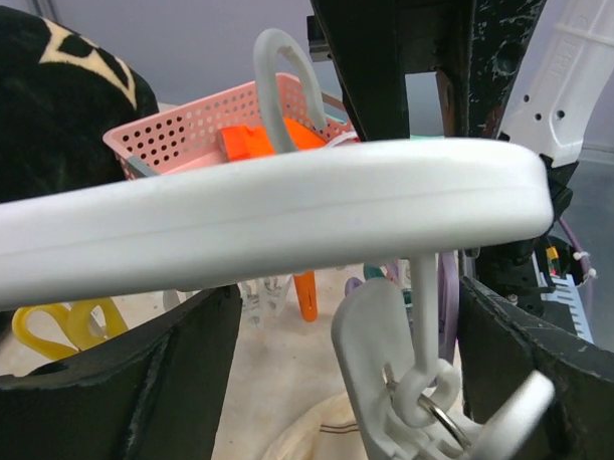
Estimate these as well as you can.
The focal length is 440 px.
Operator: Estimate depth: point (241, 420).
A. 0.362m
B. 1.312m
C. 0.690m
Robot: A
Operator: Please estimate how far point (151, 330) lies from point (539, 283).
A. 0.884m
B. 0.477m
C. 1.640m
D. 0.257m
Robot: B
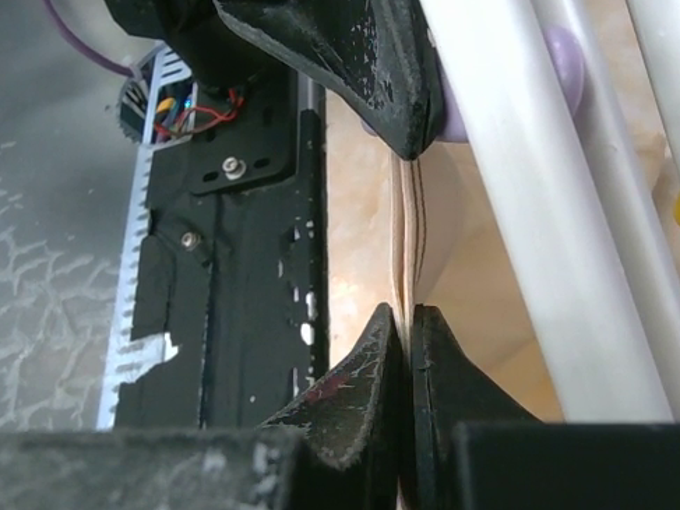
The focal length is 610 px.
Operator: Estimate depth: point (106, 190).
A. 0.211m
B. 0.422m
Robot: B
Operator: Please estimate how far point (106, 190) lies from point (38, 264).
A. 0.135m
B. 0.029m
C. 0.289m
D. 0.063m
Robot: D
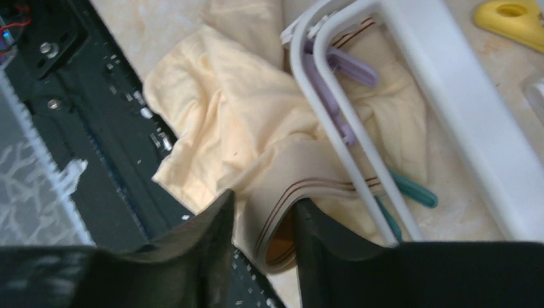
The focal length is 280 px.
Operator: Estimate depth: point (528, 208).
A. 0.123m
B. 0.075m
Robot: A
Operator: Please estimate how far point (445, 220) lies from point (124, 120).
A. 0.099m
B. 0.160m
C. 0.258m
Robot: C
